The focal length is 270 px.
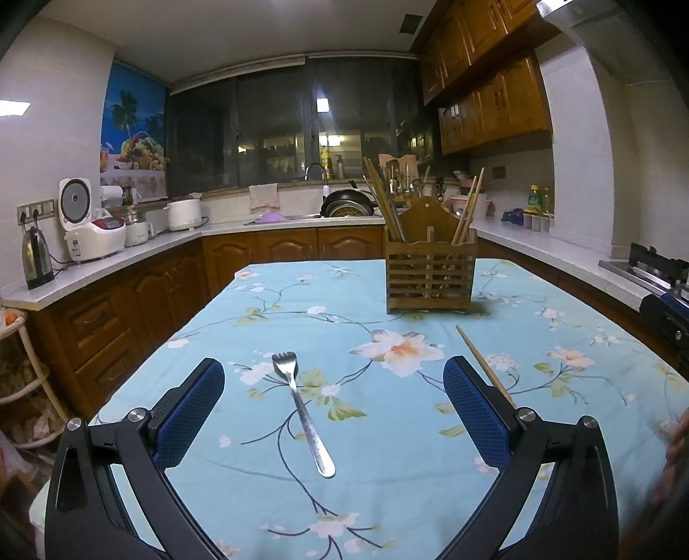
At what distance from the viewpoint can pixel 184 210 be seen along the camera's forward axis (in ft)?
5.13

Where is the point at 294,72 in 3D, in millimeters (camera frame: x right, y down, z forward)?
(-308, -1770, 1704)

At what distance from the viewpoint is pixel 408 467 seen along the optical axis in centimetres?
15.7

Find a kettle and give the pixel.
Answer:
(37,259)

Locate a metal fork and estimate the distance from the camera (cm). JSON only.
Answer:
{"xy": [304, 412], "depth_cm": 22.2}

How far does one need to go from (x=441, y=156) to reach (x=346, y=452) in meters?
2.24

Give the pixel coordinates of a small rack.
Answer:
(22, 379)

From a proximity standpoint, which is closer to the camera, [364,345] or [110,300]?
[364,345]

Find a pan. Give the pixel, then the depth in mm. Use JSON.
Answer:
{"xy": [348, 201], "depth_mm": 1464}

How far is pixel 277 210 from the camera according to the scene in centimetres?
189.8

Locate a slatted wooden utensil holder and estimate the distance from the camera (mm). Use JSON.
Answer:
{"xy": [431, 272], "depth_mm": 384}

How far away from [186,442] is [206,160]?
240.7cm

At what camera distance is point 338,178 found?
1854 millimetres

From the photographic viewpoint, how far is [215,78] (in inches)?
65.17

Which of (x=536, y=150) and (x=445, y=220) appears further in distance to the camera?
(x=536, y=150)

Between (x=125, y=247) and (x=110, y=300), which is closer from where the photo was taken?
(x=110, y=300)

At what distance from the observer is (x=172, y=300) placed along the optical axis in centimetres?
114.9

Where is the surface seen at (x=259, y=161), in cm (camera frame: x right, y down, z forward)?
(-58.5, -98.8, 195.2)

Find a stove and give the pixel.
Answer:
(659, 276)

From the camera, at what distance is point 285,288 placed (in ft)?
1.80

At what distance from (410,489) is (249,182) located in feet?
7.28

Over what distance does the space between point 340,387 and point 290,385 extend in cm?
5.2

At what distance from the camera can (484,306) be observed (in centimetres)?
40.9
